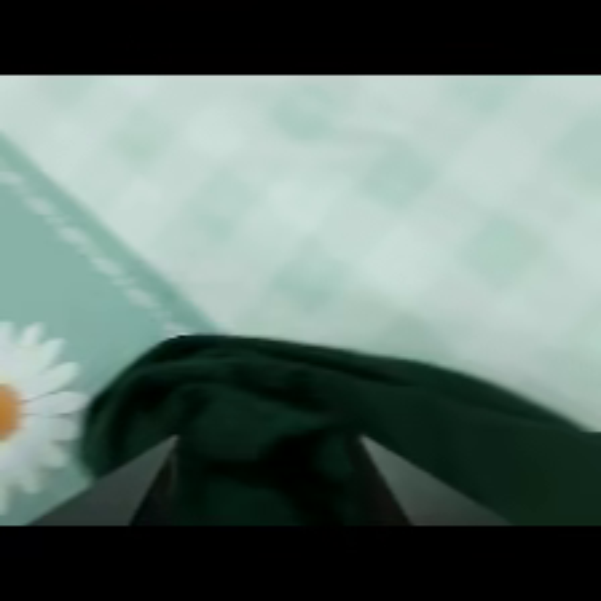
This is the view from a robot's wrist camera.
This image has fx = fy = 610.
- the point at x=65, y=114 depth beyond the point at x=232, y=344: 0.068 meters
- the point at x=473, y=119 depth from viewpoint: 0.366 meters
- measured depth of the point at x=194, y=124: 0.404 meters
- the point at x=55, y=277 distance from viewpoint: 0.402 meters
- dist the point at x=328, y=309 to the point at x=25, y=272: 0.203 meters
